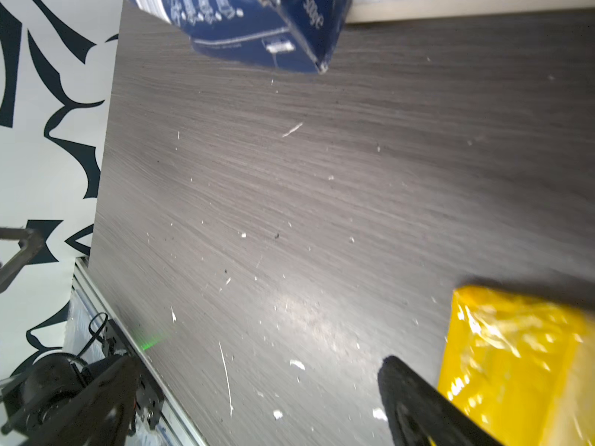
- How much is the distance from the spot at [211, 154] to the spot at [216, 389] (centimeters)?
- Approx. 27.7 centimeters
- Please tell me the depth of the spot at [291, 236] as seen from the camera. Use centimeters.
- Approx. 24.8 centimeters
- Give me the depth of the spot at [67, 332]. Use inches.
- Approx. 21.9 inches
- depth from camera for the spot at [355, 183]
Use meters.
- Approx. 0.217 meters
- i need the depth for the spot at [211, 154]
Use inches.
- Approx. 12.0 inches
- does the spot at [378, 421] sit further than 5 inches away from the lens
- Yes
